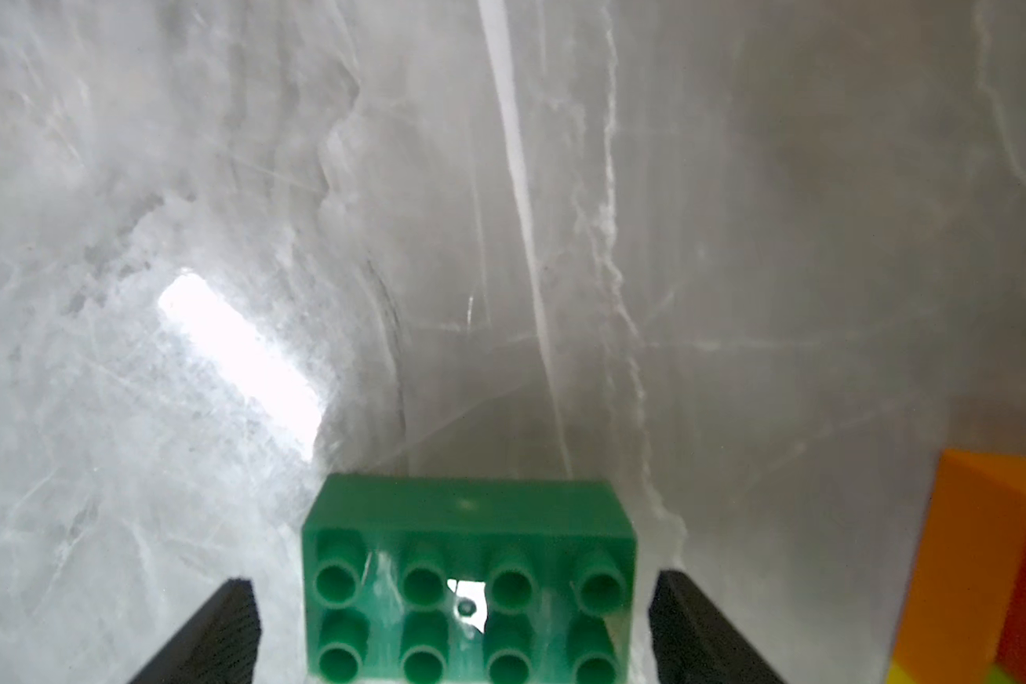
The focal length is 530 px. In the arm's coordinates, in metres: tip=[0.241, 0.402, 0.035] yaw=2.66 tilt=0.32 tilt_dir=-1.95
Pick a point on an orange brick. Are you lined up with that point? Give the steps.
Orange brick: at (989, 495)
Where the gripper would land: (443, 599)
Gap right in the picture ≈ 0.105 m
Gap up in the picture ≈ 0.017 m
Picture right, in the arm's axes = (cos(yaw), sin(yaw)) = (cos(2.66), sin(2.66)) = (-0.886, 0.463)
Picture up, in the arm's axes = (-sin(yaw), cos(yaw)) = (-0.463, -0.886)
Move = gap right · picture right + gap up · picture up = 0.105 · (-0.886, 0.463) + 0.017 · (-0.463, -0.886) = (-0.101, 0.034) m
Target = tip + move = (0.241, 0.402) + (-0.101, 0.034) = (0.140, 0.436) m
Distance to move = √((-0.101)² + 0.034²) = 0.107 m
Lined up (within 0.02 m)? 0.107 ≥ 0.02, so no
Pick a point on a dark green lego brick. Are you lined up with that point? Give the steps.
Dark green lego brick: at (467, 580)
Where the gripper would land: (443, 599)
Gap right in the picture ≈ 0.005 m
Gap up in the picture ≈ 0.001 m
Picture right, in the arm's axes = (cos(yaw), sin(yaw)) = (cos(2.66), sin(2.66)) = (-0.886, 0.463)
Picture up, in the arm's axes = (-sin(yaw), cos(yaw)) = (-0.463, -0.886)
Move = gap right · picture right + gap up · picture up = 0.005 · (-0.886, 0.463) + 0.001 · (-0.463, -0.886) = (-0.005, 0.001) m
Target = tip + move = (0.241, 0.402) + (-0.005, 0.001) = (0.236, 0.403) m
Distance to move = √((-0.005)² + 0.001²) = 0.005 m
Lined up (within 0.02 m)? 0.005 < 0.02, so yes
